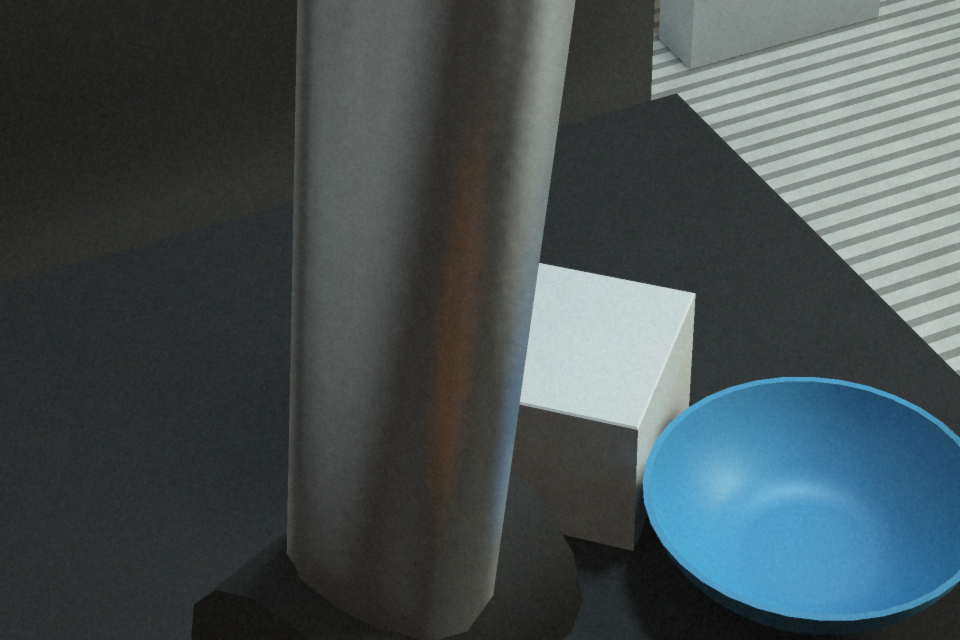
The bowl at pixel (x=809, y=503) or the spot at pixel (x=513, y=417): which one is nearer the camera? the spot at pixel (x=513, y=417)
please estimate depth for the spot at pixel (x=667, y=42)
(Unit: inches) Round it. 94 inches
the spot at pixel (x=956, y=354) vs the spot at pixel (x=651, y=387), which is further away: the spot at pixel (x=956, y=354)
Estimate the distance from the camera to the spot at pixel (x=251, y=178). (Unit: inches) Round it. 42 inches
